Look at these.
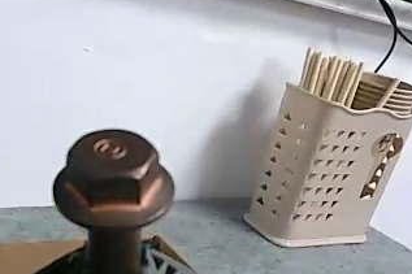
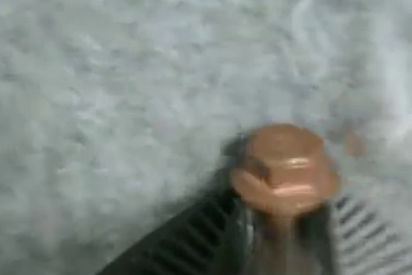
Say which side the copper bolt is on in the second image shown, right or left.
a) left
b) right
b) right
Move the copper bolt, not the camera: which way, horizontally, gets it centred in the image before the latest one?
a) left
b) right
b) right
